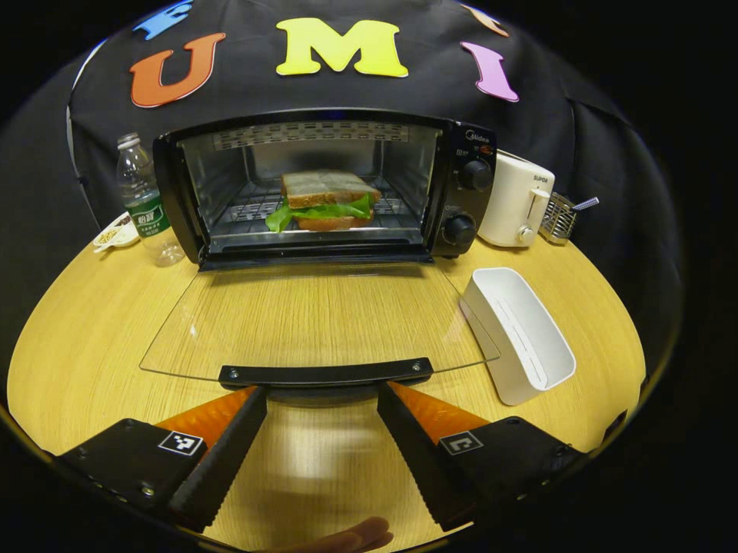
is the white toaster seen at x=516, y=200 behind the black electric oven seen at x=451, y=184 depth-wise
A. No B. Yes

B

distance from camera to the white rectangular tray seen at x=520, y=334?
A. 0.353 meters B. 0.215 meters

B

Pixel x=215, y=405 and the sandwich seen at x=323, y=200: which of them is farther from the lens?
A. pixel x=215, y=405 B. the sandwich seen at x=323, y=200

B

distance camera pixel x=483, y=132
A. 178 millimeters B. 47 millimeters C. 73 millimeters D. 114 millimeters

A

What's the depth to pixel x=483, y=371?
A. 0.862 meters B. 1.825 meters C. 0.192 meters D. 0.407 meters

C

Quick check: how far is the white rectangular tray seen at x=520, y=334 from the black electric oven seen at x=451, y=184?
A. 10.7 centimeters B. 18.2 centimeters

B

